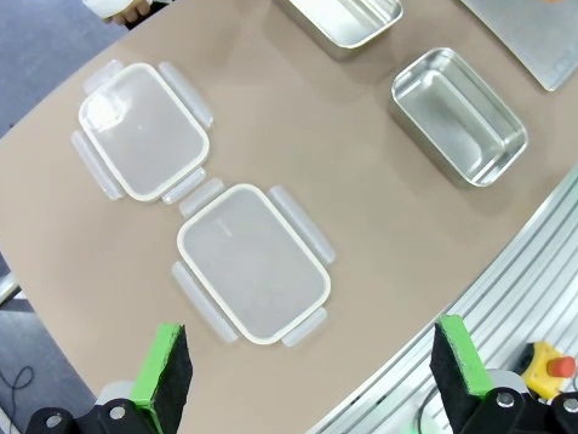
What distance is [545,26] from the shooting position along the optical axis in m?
0.634

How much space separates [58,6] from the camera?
62.20 inches

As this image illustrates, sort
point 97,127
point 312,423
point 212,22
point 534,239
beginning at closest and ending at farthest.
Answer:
point 312,423
point 97,127
point 212,22
point 534,239

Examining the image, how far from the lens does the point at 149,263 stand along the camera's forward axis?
545 mm

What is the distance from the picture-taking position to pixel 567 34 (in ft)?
2.081

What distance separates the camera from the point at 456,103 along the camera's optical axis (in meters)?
0.591

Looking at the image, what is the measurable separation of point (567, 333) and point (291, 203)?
578 mm

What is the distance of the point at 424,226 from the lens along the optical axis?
56.6 centimetres

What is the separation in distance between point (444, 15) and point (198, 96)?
40.9 centimetres

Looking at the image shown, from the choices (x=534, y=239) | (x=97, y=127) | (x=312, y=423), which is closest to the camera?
(x=312, y=423)

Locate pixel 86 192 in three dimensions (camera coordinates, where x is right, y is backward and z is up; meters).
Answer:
(-0.276, -0.556, 0.033)

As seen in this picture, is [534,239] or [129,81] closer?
[129,81]

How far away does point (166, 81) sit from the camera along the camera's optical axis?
1.907ft

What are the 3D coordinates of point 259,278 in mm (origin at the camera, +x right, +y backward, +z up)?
(-37, -547, -77)

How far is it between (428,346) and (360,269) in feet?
0.748

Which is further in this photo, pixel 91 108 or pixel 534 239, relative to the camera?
pixel 534 239

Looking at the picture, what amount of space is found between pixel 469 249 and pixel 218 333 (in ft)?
1.150

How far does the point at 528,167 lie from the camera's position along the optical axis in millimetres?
587

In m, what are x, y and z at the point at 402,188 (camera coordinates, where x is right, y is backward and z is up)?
(0.152, -0.574, 0.038)

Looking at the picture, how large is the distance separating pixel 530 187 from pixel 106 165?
0.605 meters

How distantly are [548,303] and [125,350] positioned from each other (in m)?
0.702

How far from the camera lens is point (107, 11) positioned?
60.3cm
